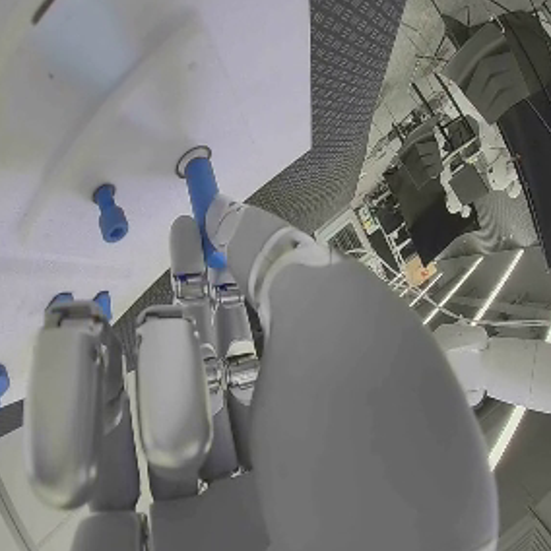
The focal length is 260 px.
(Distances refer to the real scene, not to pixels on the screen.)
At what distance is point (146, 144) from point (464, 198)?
2.84 m

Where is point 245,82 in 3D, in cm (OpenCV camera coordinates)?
(-1.6, -8.0, 12.3)

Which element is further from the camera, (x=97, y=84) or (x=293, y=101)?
(x=293, y=101)

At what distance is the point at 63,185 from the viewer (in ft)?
0.30

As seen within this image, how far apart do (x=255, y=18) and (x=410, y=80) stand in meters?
2.21

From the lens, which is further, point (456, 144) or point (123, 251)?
point (456, 144)

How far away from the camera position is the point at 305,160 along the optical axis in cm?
25.8

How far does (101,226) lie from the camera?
0.11 metres

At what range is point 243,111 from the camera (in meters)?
0.14

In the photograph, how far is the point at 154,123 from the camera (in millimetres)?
105

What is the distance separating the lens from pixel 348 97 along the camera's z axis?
0.20m

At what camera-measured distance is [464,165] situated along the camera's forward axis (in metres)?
2.07

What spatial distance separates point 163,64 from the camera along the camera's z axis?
8.6 centimetres

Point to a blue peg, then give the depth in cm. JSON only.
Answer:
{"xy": [198, 200], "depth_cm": 13.4}

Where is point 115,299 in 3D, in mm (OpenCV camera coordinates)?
(-143, 14, 211)

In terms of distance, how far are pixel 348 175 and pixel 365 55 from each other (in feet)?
0.80

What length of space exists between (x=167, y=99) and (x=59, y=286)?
0.12 m

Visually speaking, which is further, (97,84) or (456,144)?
(456,144)
